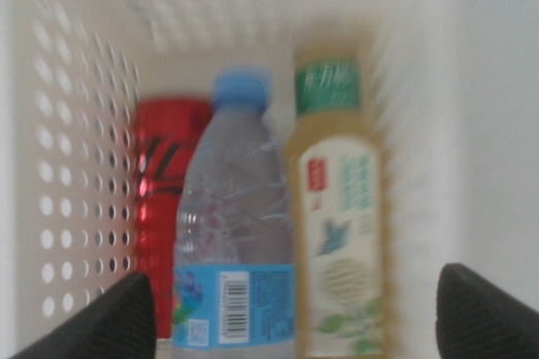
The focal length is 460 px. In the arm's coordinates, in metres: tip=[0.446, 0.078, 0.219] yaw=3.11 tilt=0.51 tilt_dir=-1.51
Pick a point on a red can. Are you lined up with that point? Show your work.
Red can: at (163, 225)
Where the gripper would land: (307, 270)
Error right in the image ~ -0.089 m
Error up in the image ~ 0.029 m
Image right, in the arm's axes = (cos(yaw), sin(yaw)) = (cos(3.11), sin(3.11)) = (-1.000, 0.032)
Image up, in the arm's axes = (-sin(yaw), cos(yaw)) = (-0.032, -1.000)
Move = error right * image right + error up * image up = -0.089 * (-1.000, 0.032) + 0.029 * (-0.032, -1.000) = (0.088, -0.032) m
Target = tip + move = (0.446, 0.078) + (0.088, -0.032) = (0.534, 0.046) m
Length of the move = sqrt(0.088**2 + (-0.032)**2) = 0.094 m
Lined up (within 0.02 m)? 0.094 >= 0.02, so no
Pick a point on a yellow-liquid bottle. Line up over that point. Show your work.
Yellow-liquid bottle: at (340, 235)
Where the gripper would land: (307, 270)
Error right in the image ~ 0.017 m
Error up in the image ~ 0.017 m
Image right, in the arm's axes = (cos(yaw), sin(yaw)) = (cos(3.11), sin(3.11)) = (-1.000, 0.032)
Image up, in the arm's axes = (-sin(yaw), cos(yaw)) = (-0.032, -1.000)
Move = error right * image right + error up * image up = 0.017 * (-1.000, 0.032) + 0.017 * (-0.032, -1.000) = (-0.018, -0.016) m
Target = tip + move = (0.446, 0.078) + (-0.018, -0.016) = (0.428, 0.062) m
Length of the move = sqrt((-0.018)**2 + (-0.016)**2) = 0.024 m
Lined up to begin with (within 0.02 m)? 0.024 >= 0.02, so no
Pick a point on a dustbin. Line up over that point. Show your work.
Dustbin: at (75, 184)
Where the gripper would land: (307, 270)
Error right in the image ~ -0.123 m
Error up in the image ~ 0.051 m
Image right, in the arm's axes = (cos(yaw), sin(yaw)) = (cos(3.11), sin(3.11)) = (-1.000, 0.032)
Image up, in the arm's axes = (-sin(yaw), cos(yaw)) = (-0.032, -1.000)
Move = error right * image right + error up * image up = -0.123 * (-1.000, 0.032) + 0.051 * (-0.032, -1.000) = (0.121, -0.055) m
Target = tip + move = (0.446, 0.078) + (0.121, -0.055) = (0.567, 0.023) m
Length of the move = sqrt(0.121**2 + (-0.055)**2) = 0.133 m
Lined up to begin with (within 0.02 m)? 0.133 >= 0.02, so no
